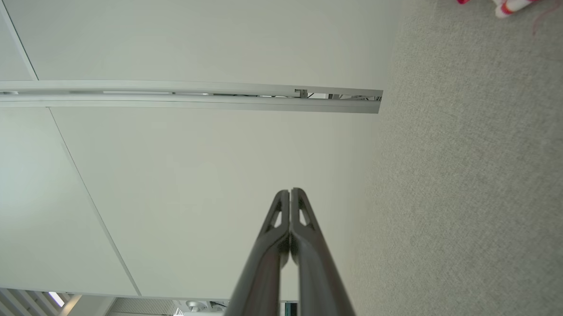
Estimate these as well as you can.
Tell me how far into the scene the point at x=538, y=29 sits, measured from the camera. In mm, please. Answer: 128 mm
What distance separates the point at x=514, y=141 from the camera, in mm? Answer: 138 mm
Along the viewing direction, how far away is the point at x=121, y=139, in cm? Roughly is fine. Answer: 70 cm
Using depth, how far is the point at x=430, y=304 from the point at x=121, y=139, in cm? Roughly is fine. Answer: 81 cm
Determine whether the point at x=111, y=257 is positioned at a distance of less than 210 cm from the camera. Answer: Yes
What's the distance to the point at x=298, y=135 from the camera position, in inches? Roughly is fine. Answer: 27 in
